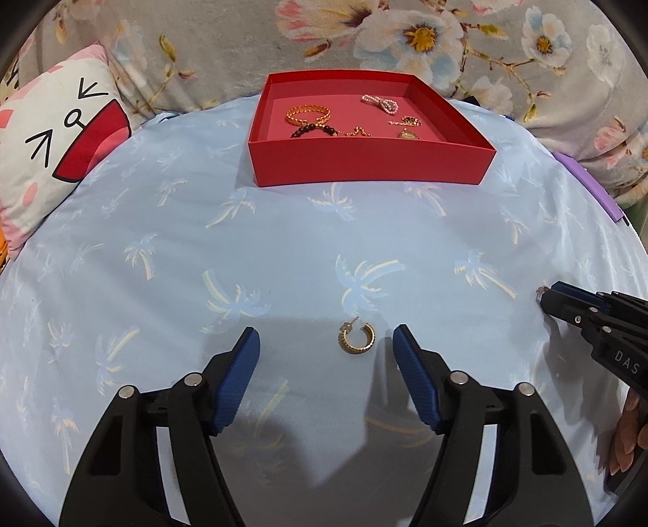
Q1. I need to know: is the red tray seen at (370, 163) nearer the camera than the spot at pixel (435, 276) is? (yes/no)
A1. No

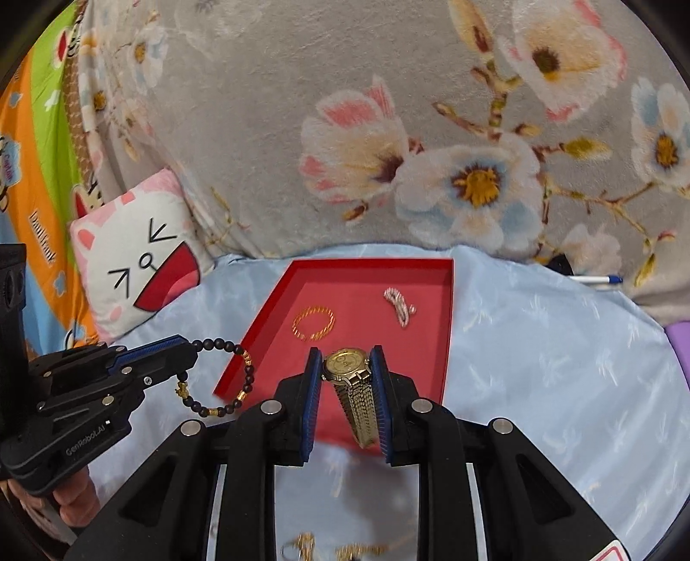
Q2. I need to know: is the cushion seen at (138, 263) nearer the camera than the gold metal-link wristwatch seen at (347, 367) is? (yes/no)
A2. No

